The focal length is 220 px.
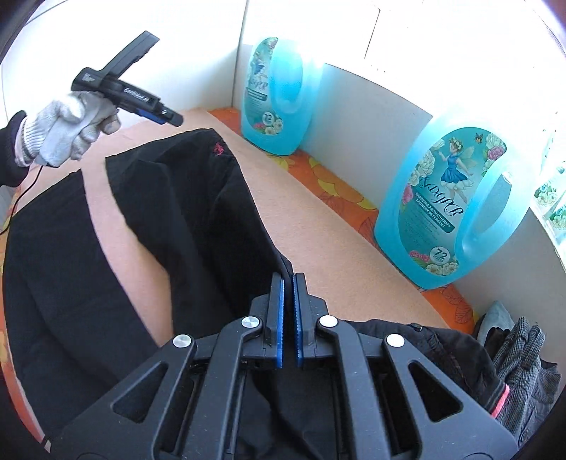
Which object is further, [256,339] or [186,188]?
[186,188]

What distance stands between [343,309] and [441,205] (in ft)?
0.515

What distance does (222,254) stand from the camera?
0.172 metres

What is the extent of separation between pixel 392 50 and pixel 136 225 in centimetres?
125.0

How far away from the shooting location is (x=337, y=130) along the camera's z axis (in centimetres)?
34.3

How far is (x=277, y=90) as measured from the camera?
1.053 ft

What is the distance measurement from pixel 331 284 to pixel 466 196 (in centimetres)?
17.8

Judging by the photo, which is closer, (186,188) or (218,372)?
(218,372)

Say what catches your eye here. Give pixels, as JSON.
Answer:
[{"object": "pants", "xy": [198, 219]}]

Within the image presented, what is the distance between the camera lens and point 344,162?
1.191 ft

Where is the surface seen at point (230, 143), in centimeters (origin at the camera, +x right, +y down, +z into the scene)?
(-10.2, -15.3, 38.9)

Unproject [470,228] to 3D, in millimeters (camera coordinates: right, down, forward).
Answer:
(204, 6, 173)

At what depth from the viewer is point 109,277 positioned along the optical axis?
0.171 meters

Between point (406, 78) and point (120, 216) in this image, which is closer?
point (120, 216)

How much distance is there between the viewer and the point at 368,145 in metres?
0.311

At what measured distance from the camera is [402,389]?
1.60 inches

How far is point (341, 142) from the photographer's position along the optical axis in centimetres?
34.8

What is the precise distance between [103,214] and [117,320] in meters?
0.157
